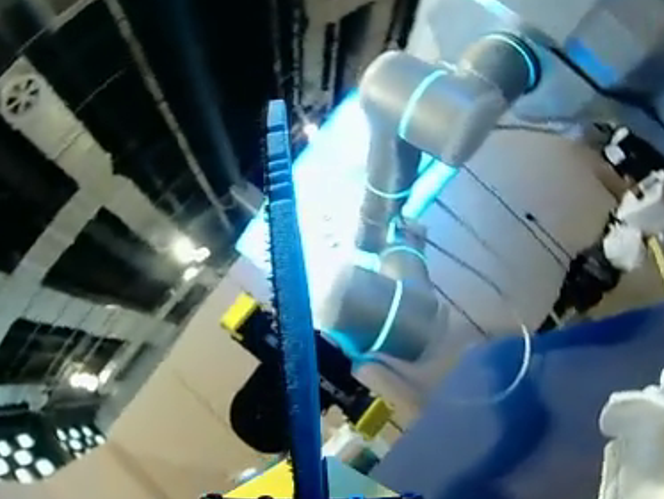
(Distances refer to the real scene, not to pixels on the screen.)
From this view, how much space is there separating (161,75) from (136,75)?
0.320 metres

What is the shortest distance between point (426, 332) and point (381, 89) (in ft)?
1.105

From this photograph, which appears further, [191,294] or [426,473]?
[191,294]

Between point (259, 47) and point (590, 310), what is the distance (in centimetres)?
473.3

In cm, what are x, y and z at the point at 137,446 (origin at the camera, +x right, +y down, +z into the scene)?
(-147.7, 143.4, 228.1)

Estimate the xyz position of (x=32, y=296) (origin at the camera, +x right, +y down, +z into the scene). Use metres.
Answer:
(-3.972, 0.441, 3.836)

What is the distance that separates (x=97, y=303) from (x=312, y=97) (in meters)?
4.626

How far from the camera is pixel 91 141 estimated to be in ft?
11.656

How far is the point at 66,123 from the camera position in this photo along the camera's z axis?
3.165 m

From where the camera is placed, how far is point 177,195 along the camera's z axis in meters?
5.141

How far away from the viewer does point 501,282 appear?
2262 millimetres

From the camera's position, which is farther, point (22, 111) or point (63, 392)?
point (63, 392)

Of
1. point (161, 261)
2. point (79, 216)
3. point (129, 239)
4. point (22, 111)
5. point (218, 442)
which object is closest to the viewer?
point (218, 442)

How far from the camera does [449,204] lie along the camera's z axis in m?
2.378

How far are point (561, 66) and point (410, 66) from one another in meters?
0.303

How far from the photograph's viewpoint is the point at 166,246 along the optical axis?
18.198ft

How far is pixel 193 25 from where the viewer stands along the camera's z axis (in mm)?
3602

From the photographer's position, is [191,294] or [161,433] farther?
[191,294]

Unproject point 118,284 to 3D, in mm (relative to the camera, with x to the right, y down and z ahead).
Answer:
(-3272, 428, 5114)

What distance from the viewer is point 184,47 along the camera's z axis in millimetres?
3716

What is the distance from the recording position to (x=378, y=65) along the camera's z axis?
0.477 m

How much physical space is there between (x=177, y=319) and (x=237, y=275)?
14.648 feet

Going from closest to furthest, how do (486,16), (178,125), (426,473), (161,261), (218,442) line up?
1. (486,16)
2. (426,473)
3. (218,442)
4. (178,125)
5. (161,261)
